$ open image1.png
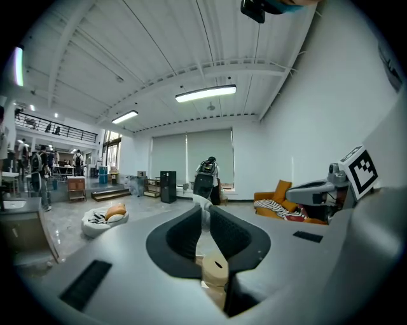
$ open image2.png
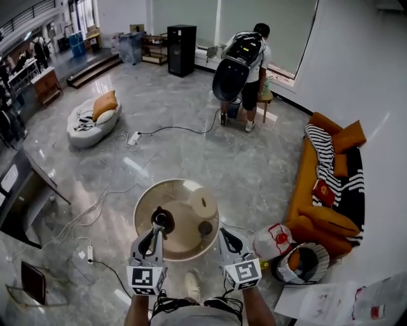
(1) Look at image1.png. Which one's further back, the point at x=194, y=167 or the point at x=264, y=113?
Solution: The point at x=194, y=167.
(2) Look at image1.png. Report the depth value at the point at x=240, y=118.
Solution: 10.5 feet.
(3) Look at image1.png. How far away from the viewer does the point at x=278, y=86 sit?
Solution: 4.9 feet.
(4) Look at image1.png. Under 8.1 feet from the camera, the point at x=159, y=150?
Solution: No.
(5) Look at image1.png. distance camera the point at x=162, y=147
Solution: 13.3 feet.
